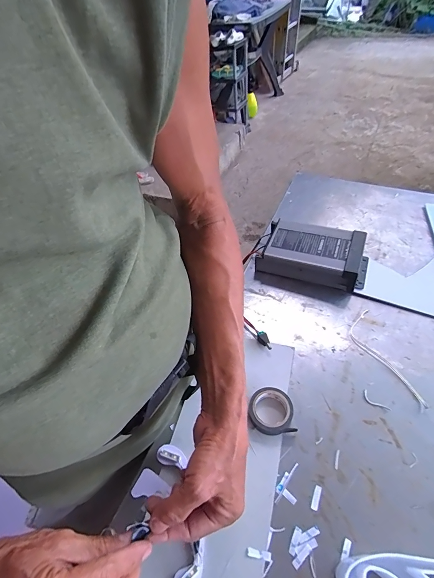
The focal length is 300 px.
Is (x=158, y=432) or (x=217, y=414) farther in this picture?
(x=158, y=432)

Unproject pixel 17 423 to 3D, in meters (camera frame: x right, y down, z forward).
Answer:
(-0.141, 0.095, 0.215)

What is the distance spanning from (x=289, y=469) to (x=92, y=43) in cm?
44.2

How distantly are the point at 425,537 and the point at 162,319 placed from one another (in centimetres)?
36.3

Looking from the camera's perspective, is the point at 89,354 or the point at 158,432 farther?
the point at 158,432

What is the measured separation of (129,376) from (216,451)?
4.33 inches

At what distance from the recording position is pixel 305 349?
1.562ft

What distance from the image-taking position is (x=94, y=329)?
217 millimetres

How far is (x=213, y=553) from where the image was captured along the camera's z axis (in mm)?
327

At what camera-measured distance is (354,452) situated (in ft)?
1.249

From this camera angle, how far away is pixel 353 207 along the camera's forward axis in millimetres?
681

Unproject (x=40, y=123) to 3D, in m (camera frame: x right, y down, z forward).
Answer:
(-0.087, -0.081, 0.150)

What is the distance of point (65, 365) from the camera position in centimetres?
21.0

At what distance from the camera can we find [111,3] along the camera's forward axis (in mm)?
159

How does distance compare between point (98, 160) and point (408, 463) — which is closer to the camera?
point (98, 160)

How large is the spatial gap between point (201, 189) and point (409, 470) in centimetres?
40.8

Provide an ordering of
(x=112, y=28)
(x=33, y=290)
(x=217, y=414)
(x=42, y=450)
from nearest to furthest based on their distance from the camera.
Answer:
1. (x=112, y=28)
2. (x=33, y=290)
3. (x=42, y=450)
4. (x=217, y=414)

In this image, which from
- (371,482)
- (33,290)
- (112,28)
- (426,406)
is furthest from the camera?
(426,406)

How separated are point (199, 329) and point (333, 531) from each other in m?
0.267

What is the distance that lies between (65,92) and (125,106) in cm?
5.3

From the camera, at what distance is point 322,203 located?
2.355ft

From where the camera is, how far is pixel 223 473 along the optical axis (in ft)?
0.904

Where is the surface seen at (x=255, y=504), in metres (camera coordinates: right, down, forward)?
(0.045, 0.249, 0.352)
